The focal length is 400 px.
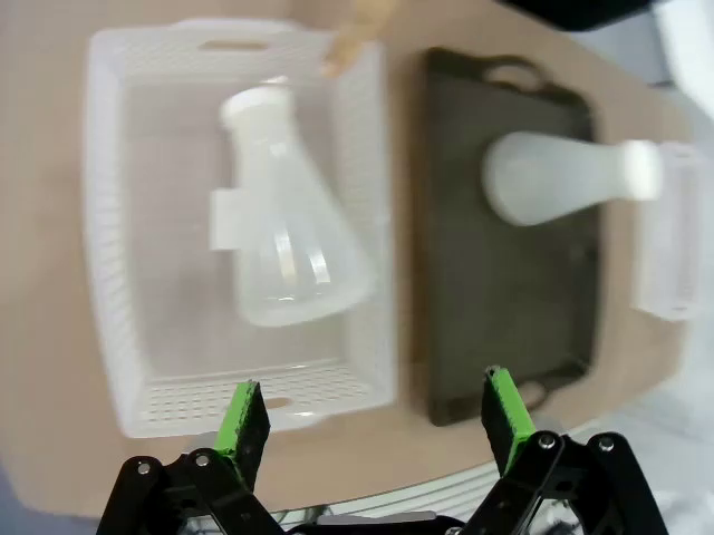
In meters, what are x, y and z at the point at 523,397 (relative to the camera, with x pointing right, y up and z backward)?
(0.212, -0.158, -0.469)

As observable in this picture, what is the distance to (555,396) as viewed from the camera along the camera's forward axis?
50.6 cm

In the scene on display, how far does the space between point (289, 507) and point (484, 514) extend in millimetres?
368

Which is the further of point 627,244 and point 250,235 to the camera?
point 627,244

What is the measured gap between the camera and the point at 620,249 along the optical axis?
54.1 cm

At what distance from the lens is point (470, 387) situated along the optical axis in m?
0.438

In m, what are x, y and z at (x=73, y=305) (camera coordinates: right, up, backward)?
(-0.234, -0.027, -0.277)

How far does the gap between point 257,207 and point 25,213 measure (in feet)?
0.675

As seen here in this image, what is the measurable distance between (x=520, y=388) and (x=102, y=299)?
46.1cm

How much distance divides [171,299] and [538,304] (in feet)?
1.349

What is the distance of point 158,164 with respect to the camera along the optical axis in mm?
295

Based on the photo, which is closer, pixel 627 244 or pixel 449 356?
pixel 449 356

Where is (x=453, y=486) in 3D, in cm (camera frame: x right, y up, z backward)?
(17.6, -38.9, -65.2)

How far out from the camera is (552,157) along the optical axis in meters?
0.326

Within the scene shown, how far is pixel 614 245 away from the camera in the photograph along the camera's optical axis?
53.3cm

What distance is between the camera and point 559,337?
0.491 metres

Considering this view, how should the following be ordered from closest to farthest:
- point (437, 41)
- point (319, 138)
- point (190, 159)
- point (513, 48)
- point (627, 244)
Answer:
1. point (190, 159)
2. point (319, 138)
3. point (437, 41)
4. point (513, 48)
5. point (627, 244)

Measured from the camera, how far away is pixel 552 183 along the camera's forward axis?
1.089 ft

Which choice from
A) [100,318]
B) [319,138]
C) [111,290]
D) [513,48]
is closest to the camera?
[100,318]

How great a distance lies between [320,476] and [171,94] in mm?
388

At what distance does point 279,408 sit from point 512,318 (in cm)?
29.3

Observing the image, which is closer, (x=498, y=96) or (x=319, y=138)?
(x=319, y=138)

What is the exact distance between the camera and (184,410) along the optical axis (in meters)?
0.292
